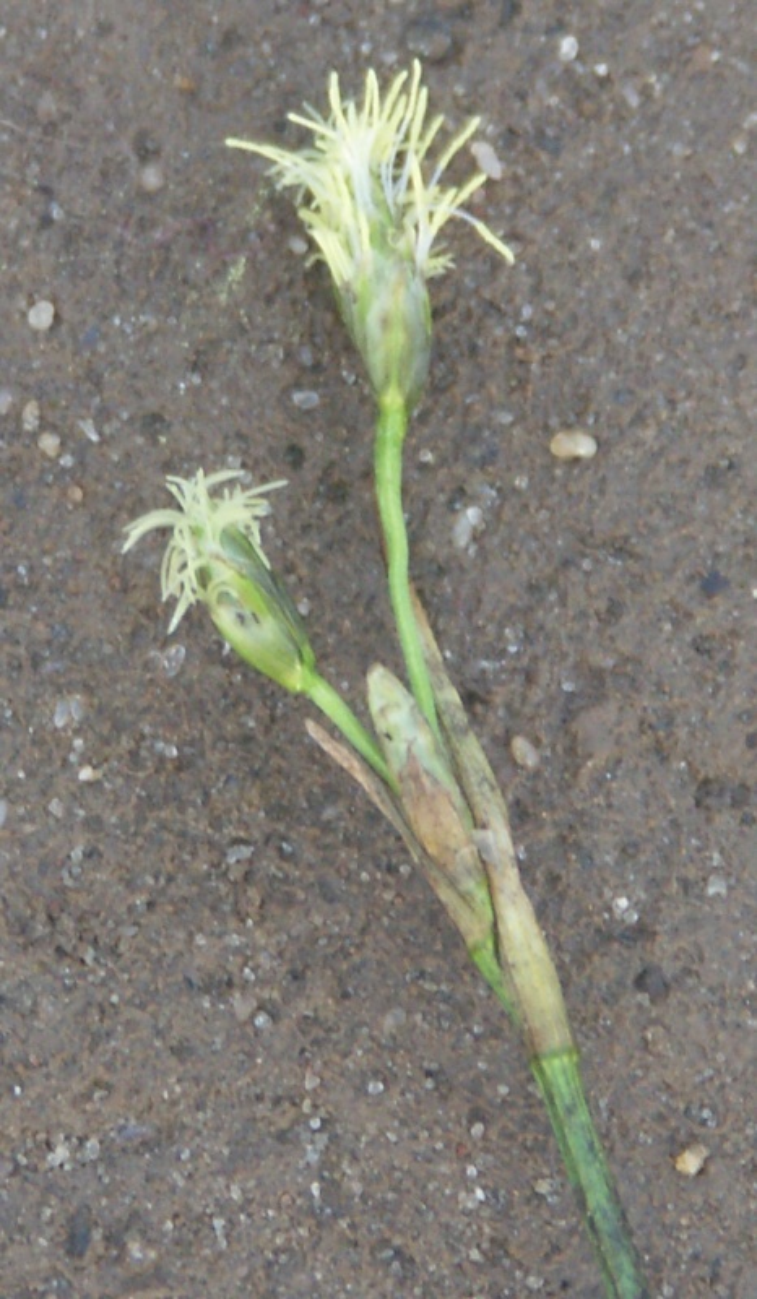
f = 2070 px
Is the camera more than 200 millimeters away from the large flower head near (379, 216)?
No.
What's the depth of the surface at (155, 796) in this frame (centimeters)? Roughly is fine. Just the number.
11
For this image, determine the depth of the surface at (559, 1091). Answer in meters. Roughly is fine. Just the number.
0.09
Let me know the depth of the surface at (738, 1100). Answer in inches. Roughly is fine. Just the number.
4
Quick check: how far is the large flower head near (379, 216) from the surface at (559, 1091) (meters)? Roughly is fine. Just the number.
0.04
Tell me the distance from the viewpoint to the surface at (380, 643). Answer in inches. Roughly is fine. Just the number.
4
